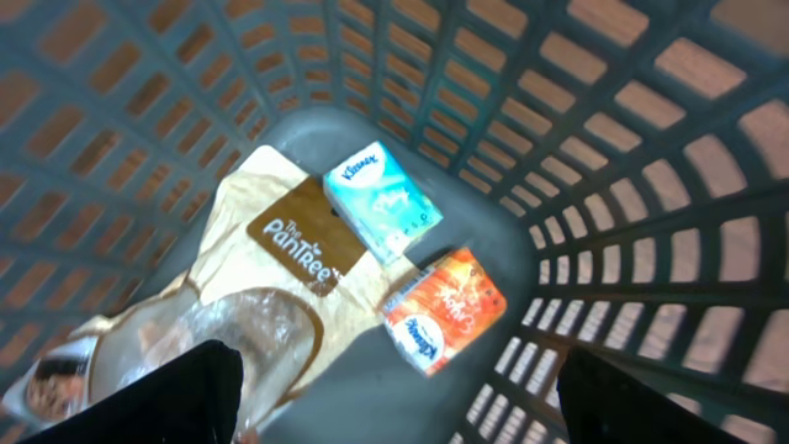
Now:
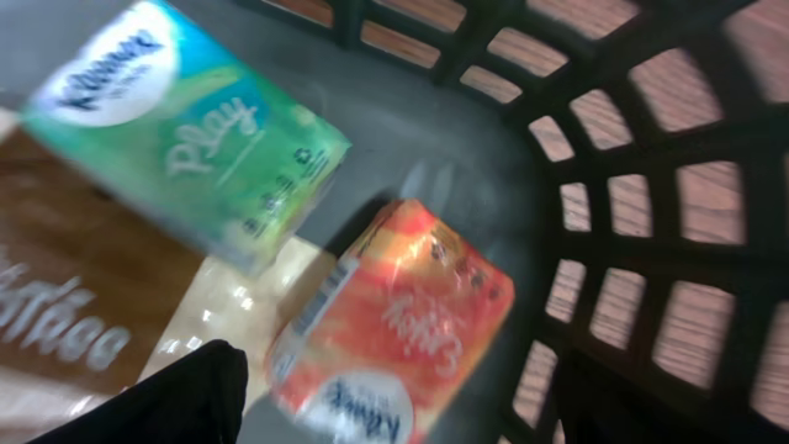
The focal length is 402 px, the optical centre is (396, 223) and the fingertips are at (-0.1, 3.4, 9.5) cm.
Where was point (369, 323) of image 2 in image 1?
[434, 296]
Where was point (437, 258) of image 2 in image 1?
[471, 276]
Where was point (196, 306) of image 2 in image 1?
[357, 271]
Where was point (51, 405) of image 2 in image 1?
[298, 289]
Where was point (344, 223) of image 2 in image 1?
[427, 256]
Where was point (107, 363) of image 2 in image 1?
[323, 279]
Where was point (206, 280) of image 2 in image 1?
[364, 261]
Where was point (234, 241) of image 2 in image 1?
[388, 242]
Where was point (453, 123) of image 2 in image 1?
[493, 222]
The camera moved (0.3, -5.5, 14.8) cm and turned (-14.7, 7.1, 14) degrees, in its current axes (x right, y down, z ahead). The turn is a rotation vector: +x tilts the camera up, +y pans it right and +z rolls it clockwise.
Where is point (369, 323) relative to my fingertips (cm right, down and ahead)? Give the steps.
Same point in image 1: (434, 296)
Lens distortion: small
Corrected for the turn = (434, 296) rotated by (14.7, -7.1, -14) degrees = (388, 188)
Disparity in y = 188 - 323 = -135 px
Pixels from centre = 188 - 223 = -35 px
Depth = (focal length * move down - pixels from centre * move ahead) / disparity = (402 * (-5.5) - (-35) * 14.8) / (-135) = (-2211 - (-518)) / (-135) = -1693 / (-135) = 12.5 cm
Right of the camera = (x - centre x) * depth / focal length = (369 - 396) * 12.5 / 402 = -0.8 cm
Down from the camera = (y - centre y) * depth / focal length = (323 - 223) * 12.5 / 402 = 3.1 cm
From the fingertips = (right, down, depth) - fingertips = (-0.8, 3.1, 12.5) - (-0.1, 3.4, 9.5) = (-0.7, -0.3, 3.0) cm
Would the fingertips close on that exact spot? no
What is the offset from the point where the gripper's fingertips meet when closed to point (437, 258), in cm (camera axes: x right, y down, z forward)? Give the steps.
Same point in image 1: (471, 276)
Lens distortion: small
Corrected for the turn = (471, 276) rotated by (14.7, -7.1, -14) degrees = (419, 160)
Disparity in y = 160 - 258 = -98 px
Pixels from centre = 160 - 223 = -63 px
Depth = (focal length * move down - pixels from centre * move ahead) / disparity = (402 * (-5.5) - (-63) * 14.8) / (-98) = (-2211 - (-932.4)) / (-98) = -1278.6 / (-98) = 13.0 cm
Right of the camera = (x - centre x) * depth / focal length = (437 - 396) * 13.0 / 402 = 1.3 cm
Down from the camera = (y - centre y) * depth / focal length = (258 - 223) * 13.0 / 402 = 1.1 cm
From the fingertips = (right, down, depth) - fingertips = (1.3, 1.1, 13.0) - (-0.1, 3.4, 9.5) = (1.4, -2.3, 3.5) cm
Would the fingertips close on that exact spot? no
